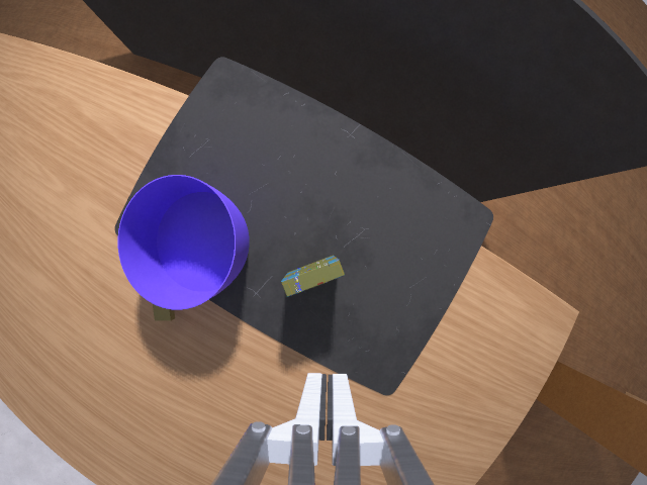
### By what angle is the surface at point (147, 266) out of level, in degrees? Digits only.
87

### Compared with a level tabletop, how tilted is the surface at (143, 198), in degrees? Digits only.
89

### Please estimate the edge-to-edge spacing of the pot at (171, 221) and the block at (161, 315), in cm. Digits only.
3

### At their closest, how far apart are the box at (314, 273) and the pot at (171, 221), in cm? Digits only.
6

